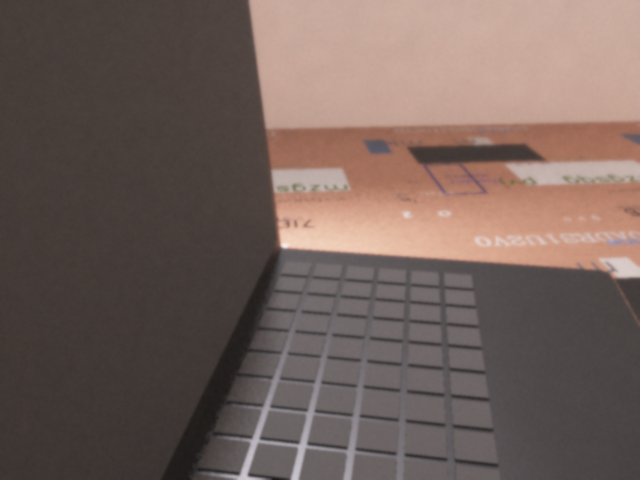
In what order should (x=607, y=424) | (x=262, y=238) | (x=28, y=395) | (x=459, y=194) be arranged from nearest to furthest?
1. (x=28, y=395)
2. (x=607, y=424)
3. (x=262, y=238)
4. (x=459, y=194)

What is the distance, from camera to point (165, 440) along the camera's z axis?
8.79 inches

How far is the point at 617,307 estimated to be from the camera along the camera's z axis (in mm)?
339

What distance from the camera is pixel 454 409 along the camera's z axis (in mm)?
263

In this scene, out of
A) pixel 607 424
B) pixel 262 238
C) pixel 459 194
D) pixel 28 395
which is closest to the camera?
pixel 28 395

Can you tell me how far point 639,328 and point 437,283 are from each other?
4.16 inches

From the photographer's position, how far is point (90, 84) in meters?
0.179

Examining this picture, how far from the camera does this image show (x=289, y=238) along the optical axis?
17.44 inches

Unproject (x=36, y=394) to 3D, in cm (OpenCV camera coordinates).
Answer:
(-6.8, 3.7, 15.1)

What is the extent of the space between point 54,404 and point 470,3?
624 mm

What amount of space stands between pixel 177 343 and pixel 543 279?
0.227 m

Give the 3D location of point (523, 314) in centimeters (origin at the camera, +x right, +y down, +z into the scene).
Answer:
(10.8, 3.9, 33.2)

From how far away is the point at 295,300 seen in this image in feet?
1.122

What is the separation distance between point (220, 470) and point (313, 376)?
0.214ft

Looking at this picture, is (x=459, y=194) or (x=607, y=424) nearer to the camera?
(x=607, y=424)

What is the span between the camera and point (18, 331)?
145 millimetres

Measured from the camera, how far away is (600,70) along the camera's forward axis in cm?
70.6

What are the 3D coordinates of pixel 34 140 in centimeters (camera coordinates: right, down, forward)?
(-6.9, -2.4, 15.3)

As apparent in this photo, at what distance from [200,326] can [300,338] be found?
65 millimetres

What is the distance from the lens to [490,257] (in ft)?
1.372

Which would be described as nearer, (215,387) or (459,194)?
(215,387)

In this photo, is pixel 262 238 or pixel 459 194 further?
pixel 459 194
